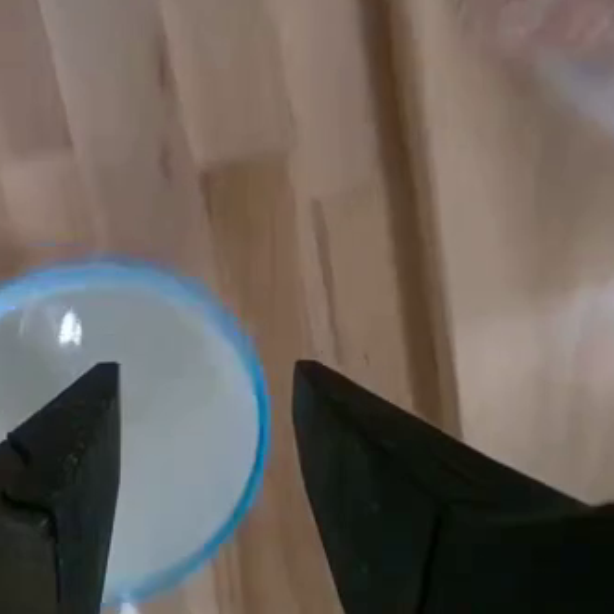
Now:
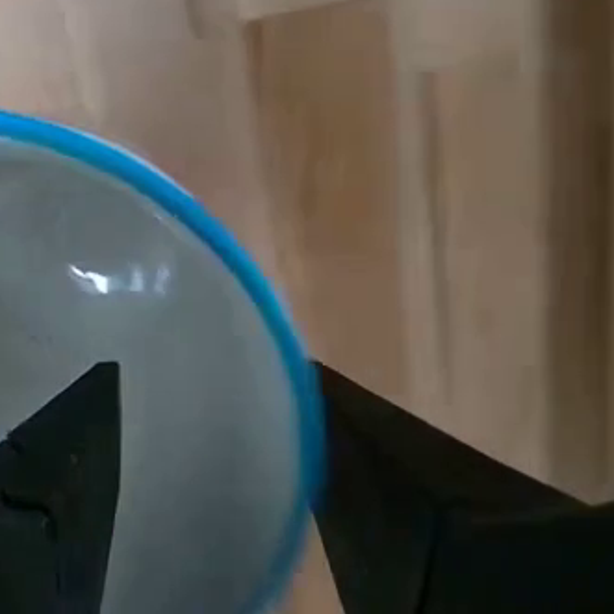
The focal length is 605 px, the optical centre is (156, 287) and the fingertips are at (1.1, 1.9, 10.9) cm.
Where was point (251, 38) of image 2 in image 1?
[202, 180]
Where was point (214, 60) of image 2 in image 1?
[179, 193]
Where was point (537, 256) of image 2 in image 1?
[395, 314]
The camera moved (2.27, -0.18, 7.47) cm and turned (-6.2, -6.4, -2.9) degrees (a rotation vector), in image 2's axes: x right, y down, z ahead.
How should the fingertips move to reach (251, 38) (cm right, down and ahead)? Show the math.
Same point in image 1: (202, 180)
Lens distortion: small
Corrected for the turn = (202, 180) rotated by (6.2, 6.4, 2.9) degrees = (280, 113)
Shift in y = 113 - 38 = 75 px
Pixels from centre = 113 - 287 = -174 px
Depth = (focal length * move down - pixels from centre * move ahead) / shift = (605 * (-0.18) - (-174) * 7.47) / 75 = (-108.9 - (-1299.78)) / 75 = 1190.88 / 75 = 15.9 cm
Right of the camera = (x - centre x) * depth / focal length = (251 - 156) * 15.9 / 605 = 2.5 cm
Down from the camera = (y - centre y) * depth / focal length = (38 - 287) * 15.9 / 605 = -6.5 cm
From the fingertips = (right, down, depth) - fingertips = (2.5, -6.5, 15.9) - (1.1, 1.9, 10.9) = (1.4, -8.4, 5.0) cm
If I closed now, would that point be between the fingertips? no
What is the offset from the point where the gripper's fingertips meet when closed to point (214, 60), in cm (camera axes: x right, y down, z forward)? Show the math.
Same point in image 1: (179, 193)
Lens distortion: small
Corrected for the turn = (179, 193) rotated by (6.2, 6.4, 2.9) degrees = (255, 126)
Shift in y = 126 - 60 = 66 px
Pixels from centre = 126 - 287 = -161 px
Depth = (focal length * move down - pixels from centre * move ahead) / shift = (605 * (-0.18) - (-161) * 7.47) / 66 = (-108.9 - (-1202.67)) / 66 = 1093.77 / 66 = 16.6 cm
Right of the camera = (x - centre x) * depth / focal length = (214 - 156) * 16.6 / 605 = 1.6 cm
Down from the camera = (y - centre y) * depth / focal length = (60 - 287) * 16.6 / 605 = -6.2 cm
From the fingertips = (right, down, depth) - fingertips = (1.6, -6.2, 16.6) - (1.1, 1.9, 10.9) = (0.5, -8.1, 5.7) cm
If I closed now, would that point be between the fingertips? no
